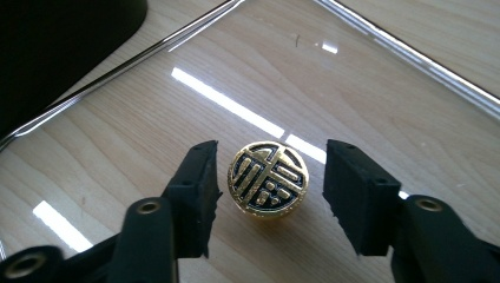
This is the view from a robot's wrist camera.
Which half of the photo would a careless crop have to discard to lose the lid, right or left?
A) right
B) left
A
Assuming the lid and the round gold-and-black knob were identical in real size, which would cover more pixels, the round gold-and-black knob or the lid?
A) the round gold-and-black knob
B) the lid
A
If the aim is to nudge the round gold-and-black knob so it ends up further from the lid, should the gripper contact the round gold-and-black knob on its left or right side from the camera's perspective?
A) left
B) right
B
